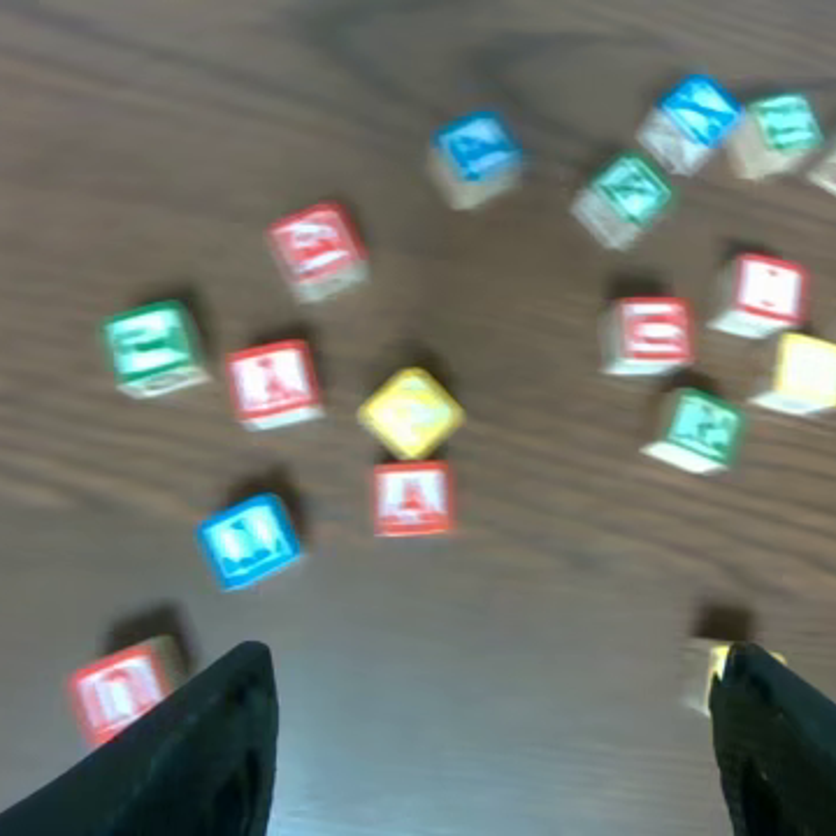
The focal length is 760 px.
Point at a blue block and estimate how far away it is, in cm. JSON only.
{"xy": [249, 542], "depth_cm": 30.8}
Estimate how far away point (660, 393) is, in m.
0.376
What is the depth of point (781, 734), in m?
0.074
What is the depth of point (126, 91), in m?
0.360
